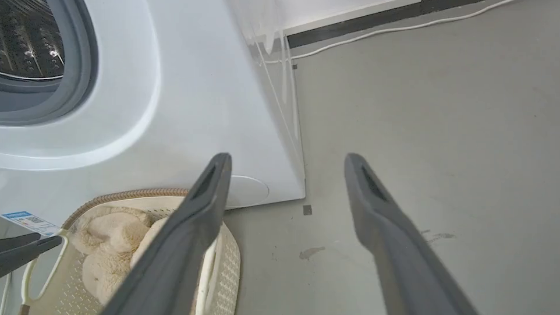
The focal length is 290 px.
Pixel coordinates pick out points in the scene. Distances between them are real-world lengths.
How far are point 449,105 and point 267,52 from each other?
43.6 centimetres

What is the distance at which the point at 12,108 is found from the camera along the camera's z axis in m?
0.397

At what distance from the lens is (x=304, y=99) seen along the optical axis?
762 millimetres

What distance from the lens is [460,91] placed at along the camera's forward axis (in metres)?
0.641

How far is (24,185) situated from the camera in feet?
1.602

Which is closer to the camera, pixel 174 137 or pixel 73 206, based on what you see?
pixel 174 137

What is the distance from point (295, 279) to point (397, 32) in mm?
707

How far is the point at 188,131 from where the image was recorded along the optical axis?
394 millimetres

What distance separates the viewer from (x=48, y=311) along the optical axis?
431 millimetres

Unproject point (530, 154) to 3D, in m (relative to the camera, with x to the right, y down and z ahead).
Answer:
(0.464, -0.007, 0.519)

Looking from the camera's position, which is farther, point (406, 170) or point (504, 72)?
point (504, 72)

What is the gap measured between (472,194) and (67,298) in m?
0.731

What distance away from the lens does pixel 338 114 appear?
0.699m

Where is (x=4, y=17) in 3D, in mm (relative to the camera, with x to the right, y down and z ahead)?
(-506, -257, 515)

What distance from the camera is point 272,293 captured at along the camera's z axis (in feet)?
1.646

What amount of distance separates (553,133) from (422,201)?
0.931ft

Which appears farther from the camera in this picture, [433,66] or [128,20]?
[433,66]

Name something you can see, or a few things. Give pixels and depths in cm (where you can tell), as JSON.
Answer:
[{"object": "basket", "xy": [223, 276], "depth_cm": 41.7}, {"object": "washing machine", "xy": [188, 84], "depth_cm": 33.6}, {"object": "white cable", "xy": [432, 22]}]
